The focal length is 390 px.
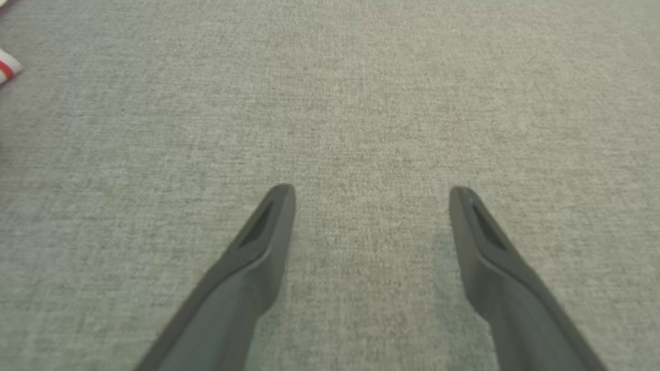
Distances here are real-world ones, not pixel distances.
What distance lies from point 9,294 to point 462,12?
22.4cm

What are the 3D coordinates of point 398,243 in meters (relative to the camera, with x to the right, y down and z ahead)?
(0.020, 0.017, 0.110)

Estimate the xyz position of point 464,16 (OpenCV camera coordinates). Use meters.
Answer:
(0.073, -0.092, 0.201)

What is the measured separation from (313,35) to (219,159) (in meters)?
0.086

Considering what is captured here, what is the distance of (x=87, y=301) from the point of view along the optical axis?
0.325 ft

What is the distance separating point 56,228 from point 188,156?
0.041 meters

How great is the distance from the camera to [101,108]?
143mm

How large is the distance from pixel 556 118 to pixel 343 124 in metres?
0.086

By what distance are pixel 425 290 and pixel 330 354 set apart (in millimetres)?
30

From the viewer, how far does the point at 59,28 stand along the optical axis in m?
0.181

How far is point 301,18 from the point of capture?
0.191 meters

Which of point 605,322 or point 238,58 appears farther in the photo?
point 238,58

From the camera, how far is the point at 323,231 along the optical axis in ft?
0.367

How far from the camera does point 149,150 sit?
0.130 meters

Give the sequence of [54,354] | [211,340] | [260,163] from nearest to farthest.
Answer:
[211,340], [54,354], [260,163]

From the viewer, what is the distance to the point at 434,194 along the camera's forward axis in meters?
0.121

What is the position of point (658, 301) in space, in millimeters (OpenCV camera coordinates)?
(92, 33, 99)

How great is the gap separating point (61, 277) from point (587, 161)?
16.8 cm

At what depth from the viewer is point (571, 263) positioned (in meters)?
0.106

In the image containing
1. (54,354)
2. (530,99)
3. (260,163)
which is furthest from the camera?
(530,99)

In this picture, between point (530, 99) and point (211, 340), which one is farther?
point (530, 99)

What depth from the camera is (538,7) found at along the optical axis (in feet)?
0.720

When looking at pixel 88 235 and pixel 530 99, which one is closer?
pixel 88 235
